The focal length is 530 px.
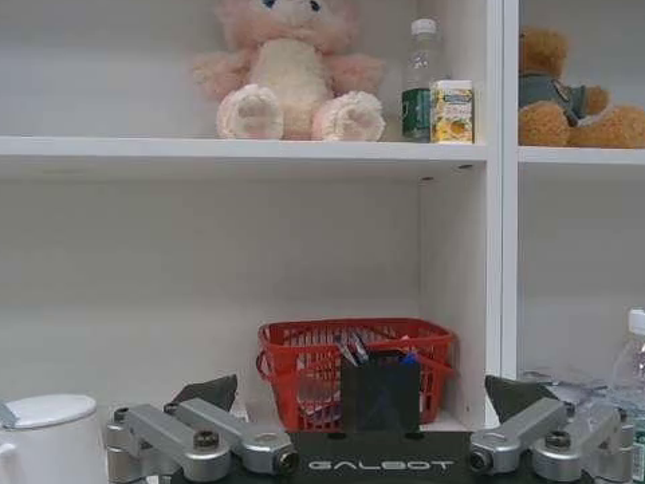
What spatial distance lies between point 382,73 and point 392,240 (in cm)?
25.4

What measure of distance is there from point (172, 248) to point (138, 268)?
0.06m

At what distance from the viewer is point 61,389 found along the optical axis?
75.1 centimetres

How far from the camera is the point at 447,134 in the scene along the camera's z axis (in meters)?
0.62

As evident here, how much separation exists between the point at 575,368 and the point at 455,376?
0.32 meters

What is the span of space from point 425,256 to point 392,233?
6.5 centimetres

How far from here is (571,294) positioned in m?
0.86

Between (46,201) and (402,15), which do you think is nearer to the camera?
(46,201)

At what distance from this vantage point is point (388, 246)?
2.681ft

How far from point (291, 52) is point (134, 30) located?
0.840 feet

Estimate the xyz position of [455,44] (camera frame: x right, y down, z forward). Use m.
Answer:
(0.170, -0.252, 0.674)

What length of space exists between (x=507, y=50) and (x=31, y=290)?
69.7cm

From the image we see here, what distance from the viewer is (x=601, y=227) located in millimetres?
870

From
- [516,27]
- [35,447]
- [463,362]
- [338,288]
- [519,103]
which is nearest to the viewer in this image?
[35,447]

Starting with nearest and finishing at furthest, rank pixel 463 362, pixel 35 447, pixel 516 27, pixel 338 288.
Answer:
1. pixel 35 447
2. pixel 516 27
3. pixel 463 362
4. pixel 338 288

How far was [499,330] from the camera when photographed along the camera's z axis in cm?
58.5

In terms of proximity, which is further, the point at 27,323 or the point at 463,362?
the point at 27,323

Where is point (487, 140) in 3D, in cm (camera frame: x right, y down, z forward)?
(18.6, -11.4, 58.9)

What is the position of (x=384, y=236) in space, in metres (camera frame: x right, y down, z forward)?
(0.096, -0.008, 0.816)

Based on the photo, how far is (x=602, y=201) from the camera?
2.853 feet

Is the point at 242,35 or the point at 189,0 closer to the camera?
the point at 242,35

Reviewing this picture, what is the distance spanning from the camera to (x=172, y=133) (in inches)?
30.24

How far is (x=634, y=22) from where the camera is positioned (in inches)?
34.74
